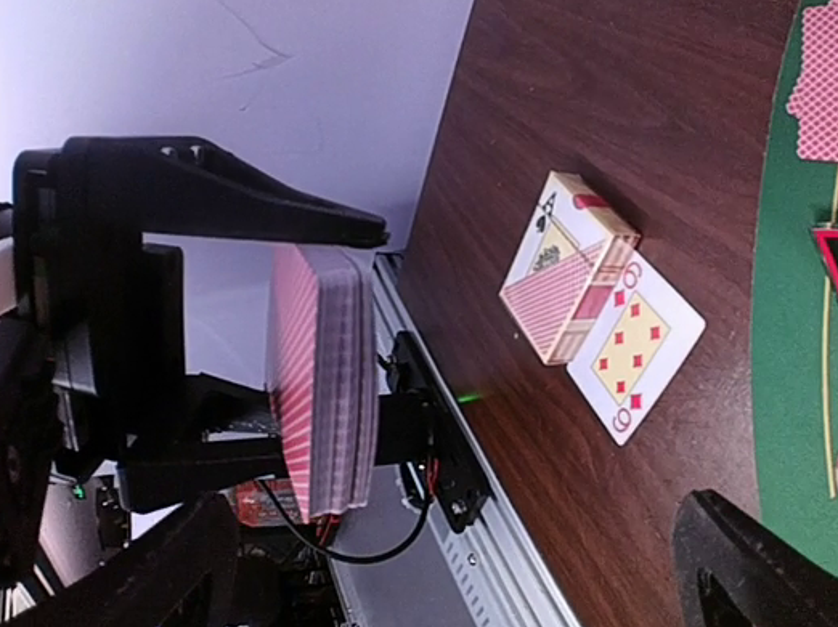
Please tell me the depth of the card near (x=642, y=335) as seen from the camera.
The camera is 0.261m from the card near (x=642, y=335).
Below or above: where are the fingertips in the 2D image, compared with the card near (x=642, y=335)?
In the 2D image, the fingertips are below the card near (x=642, y=335).
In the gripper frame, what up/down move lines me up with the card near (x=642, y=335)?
Go 0.061m down.
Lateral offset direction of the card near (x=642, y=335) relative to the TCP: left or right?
Pretty sure it's right.
